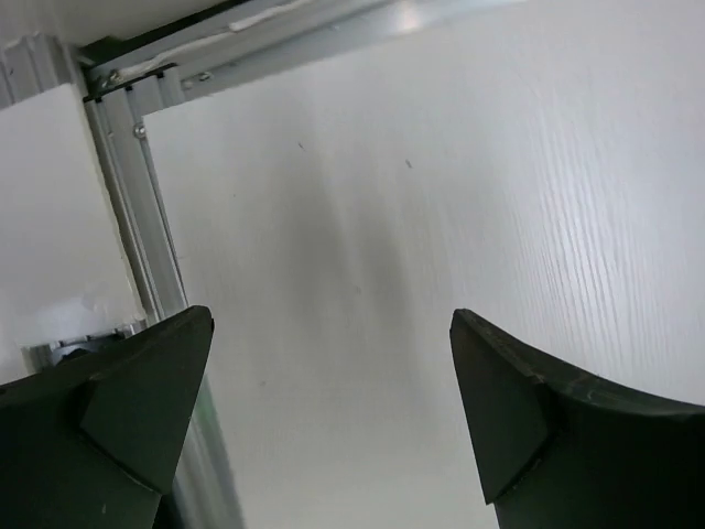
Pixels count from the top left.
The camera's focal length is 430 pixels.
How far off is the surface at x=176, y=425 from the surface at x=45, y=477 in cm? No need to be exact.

distance from the surface at x=45, y=477 to the surface at x=176, y=425 is roughly 5 centimetres

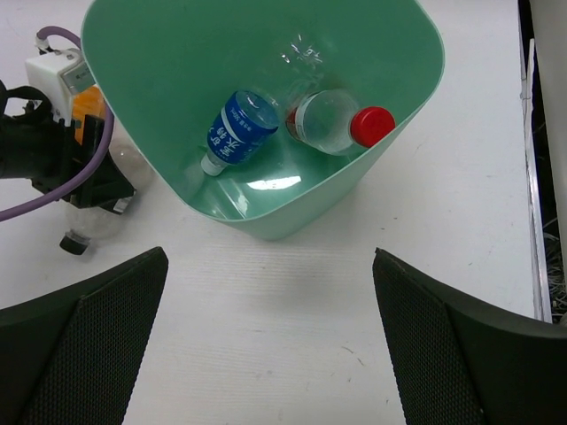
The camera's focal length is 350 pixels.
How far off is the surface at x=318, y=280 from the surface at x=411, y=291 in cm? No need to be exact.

distance from the surface at x=411, y=291 to the surface at x=318, y=280 is roughly 36 centimetres

